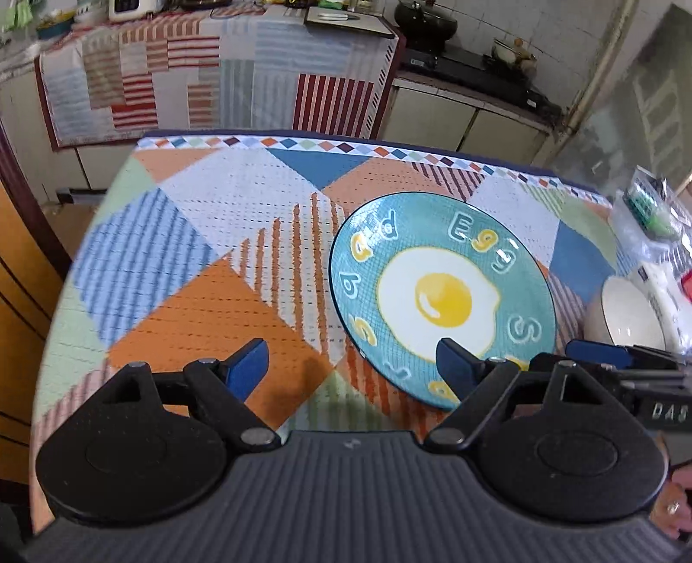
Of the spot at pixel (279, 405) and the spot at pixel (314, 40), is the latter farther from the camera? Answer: yes
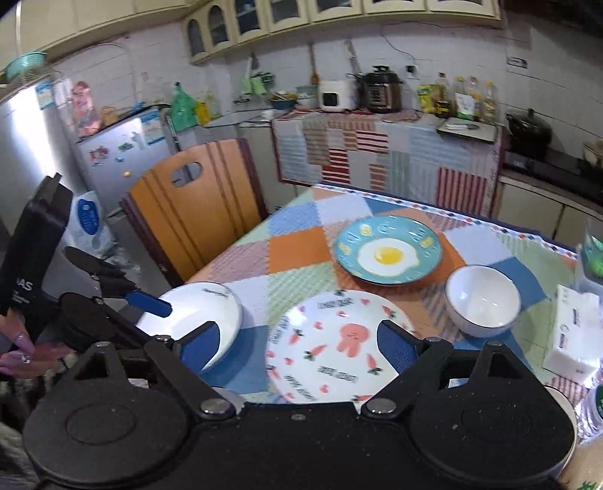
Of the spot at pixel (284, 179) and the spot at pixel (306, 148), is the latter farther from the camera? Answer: no
